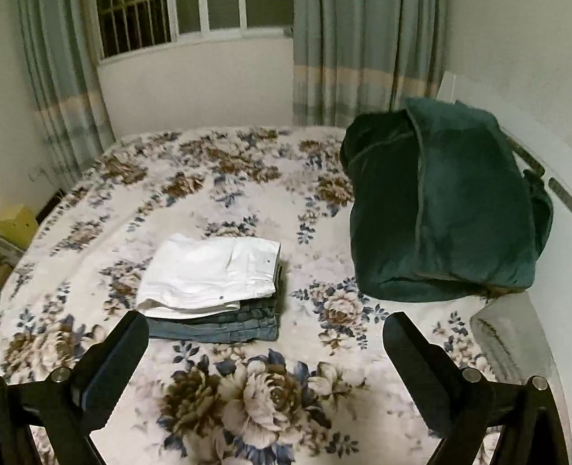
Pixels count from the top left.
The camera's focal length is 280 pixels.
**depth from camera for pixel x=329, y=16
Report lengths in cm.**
118.5 cm

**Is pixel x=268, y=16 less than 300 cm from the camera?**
Yes

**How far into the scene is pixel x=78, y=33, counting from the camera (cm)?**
101.0 cm

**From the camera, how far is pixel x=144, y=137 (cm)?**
145.2 cm

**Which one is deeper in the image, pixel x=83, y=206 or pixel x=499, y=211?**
Pixel x=83, y=206

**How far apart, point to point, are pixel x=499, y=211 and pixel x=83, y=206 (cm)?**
150.7 cm

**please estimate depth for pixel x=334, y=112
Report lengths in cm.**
158.2 cm

